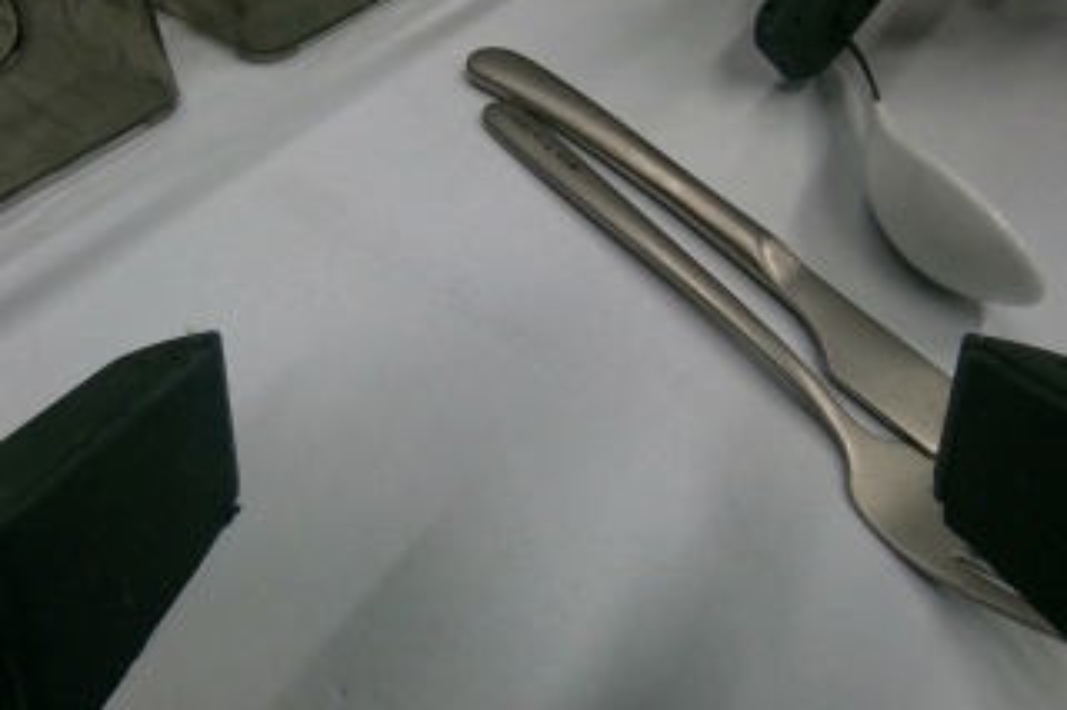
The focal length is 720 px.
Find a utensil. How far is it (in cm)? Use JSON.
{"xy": [885, 468], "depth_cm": 14.1}
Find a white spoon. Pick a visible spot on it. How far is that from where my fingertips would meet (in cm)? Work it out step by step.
Where the fingertips would meet: at (585, 351), depth ≈ 11.2 cm
White spoon: at (948, 231), depth ≈ 16.2 cm
Ahead = object depth - fingertip depth = 16.2 - 11.2 = 5.0 cm
Right of the fingertips ≈ 8.7 cm
Down from the fingertips ≈ -2.4 cm
Straight-line distance = √(ahead² + right² + down²) = √(5.0² + 8.7² + (-2.4)²) = 10.3 cm
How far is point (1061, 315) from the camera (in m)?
0.17
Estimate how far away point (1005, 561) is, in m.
0.07
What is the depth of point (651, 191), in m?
0.19
